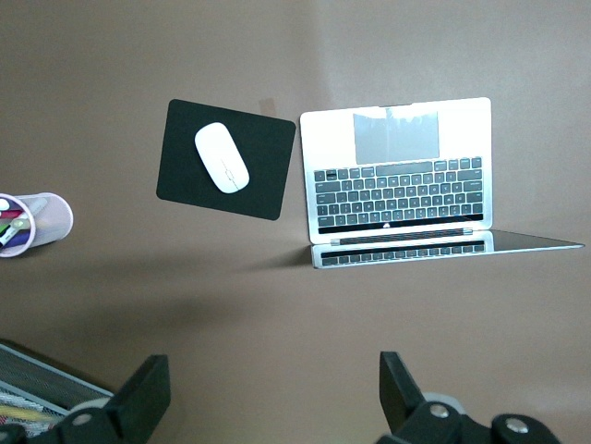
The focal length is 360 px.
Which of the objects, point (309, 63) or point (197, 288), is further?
point (197, 288)

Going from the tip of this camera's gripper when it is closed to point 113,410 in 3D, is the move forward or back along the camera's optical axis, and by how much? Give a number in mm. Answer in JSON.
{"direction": "back", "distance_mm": 51}

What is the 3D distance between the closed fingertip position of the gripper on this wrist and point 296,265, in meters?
0.437

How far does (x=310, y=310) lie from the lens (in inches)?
24.05

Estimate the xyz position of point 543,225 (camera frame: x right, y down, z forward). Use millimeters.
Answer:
(408, -1, 591)

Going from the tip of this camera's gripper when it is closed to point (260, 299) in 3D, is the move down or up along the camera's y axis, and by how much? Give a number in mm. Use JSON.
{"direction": "down", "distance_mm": 62}

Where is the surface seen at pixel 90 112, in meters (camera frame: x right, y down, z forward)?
(-0.332, -0.181, 0.568)

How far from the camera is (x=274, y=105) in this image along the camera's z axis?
566 mm

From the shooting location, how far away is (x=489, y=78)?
0.561m

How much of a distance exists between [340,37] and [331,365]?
1.775 feet

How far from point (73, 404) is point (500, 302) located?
741mm

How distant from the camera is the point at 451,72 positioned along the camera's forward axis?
0.560 metres

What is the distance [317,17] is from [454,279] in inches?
18.85

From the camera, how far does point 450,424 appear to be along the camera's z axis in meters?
0.098

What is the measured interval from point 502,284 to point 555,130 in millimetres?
263

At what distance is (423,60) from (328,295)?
1.335 feet

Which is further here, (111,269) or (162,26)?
(111,269)

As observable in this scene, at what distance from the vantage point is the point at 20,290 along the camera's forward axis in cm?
60.6

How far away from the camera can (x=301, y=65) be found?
558 millimetres

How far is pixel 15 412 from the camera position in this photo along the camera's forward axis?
0.576m

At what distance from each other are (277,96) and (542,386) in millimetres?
677

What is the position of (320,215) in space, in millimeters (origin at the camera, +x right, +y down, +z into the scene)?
(37, -16, 585)

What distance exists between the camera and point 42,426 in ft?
1.905

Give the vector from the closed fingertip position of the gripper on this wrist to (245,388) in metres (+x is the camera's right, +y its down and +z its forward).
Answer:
(-0.084, 0.223, 0.465)

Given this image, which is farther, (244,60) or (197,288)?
(197,288)
